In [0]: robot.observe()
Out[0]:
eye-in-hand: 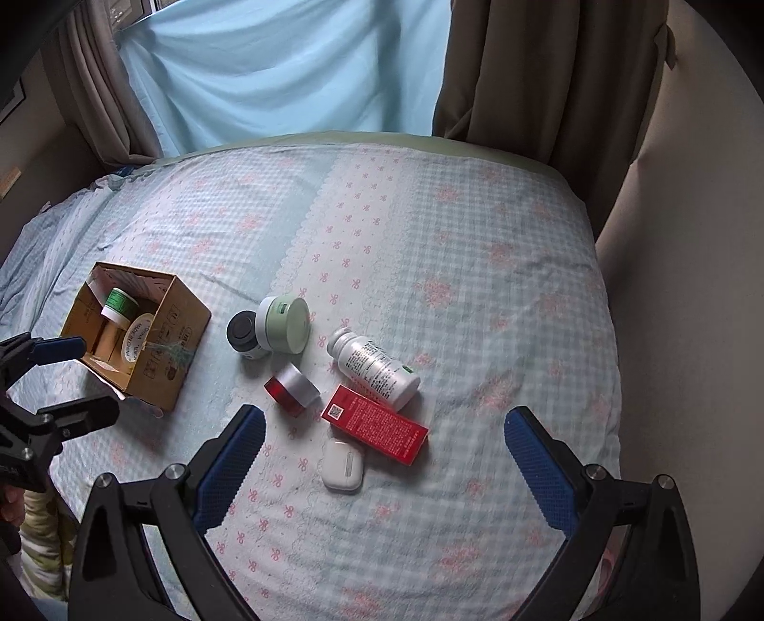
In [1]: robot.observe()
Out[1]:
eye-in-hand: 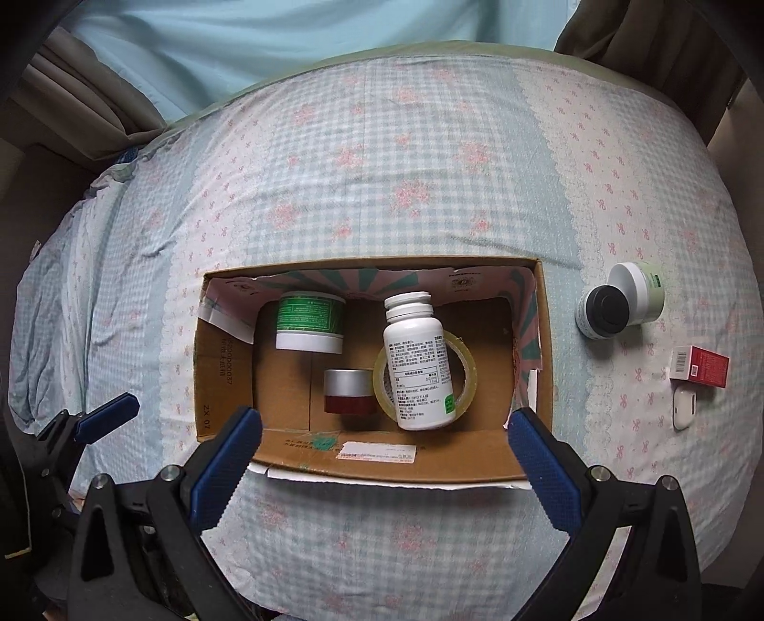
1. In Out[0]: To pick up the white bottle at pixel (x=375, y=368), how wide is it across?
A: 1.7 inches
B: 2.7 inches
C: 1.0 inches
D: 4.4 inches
A
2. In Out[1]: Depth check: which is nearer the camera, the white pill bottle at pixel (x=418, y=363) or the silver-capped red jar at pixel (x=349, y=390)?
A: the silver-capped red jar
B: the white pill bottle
B
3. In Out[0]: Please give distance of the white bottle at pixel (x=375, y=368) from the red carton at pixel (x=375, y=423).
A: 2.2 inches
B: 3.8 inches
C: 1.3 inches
A
